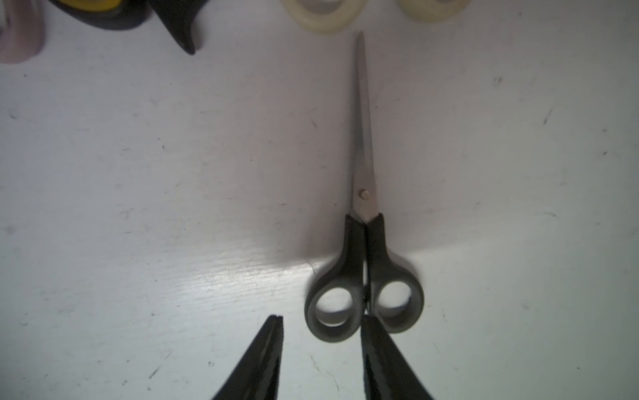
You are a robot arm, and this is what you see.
1. Let me check the distance from the spot at (111,159) to the spot at (272,117). Give it in centimeters. Just the number.
7.0
2. So how far away from us is the spot at (554,13) in this picture, in centimeters? Just the number.
9.4
3. How far away from the viewer does the spot at (293,287) sit, in centimeters? Just the number.
11.8
4. How distant is the spot at (500,114) from the spot at (460,43), in centimeters? Just the number.
3.6
